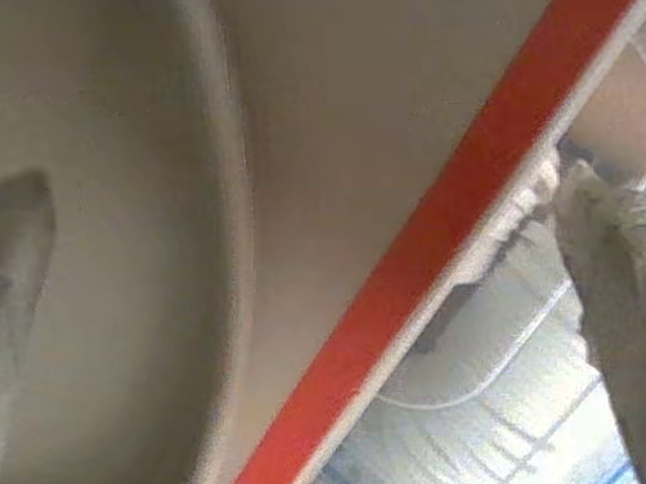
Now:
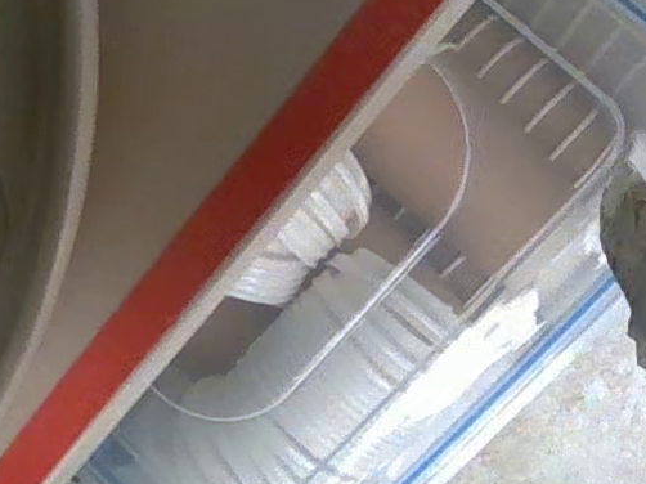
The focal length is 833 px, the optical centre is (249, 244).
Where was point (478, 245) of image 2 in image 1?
out of view
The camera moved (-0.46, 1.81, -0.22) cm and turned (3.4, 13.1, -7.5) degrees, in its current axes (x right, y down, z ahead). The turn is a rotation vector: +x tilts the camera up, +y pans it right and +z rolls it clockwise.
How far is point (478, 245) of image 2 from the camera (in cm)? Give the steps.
Same point in image 1: out of view, so can't triangulate
Estimated depth ≈ 33.3 cm
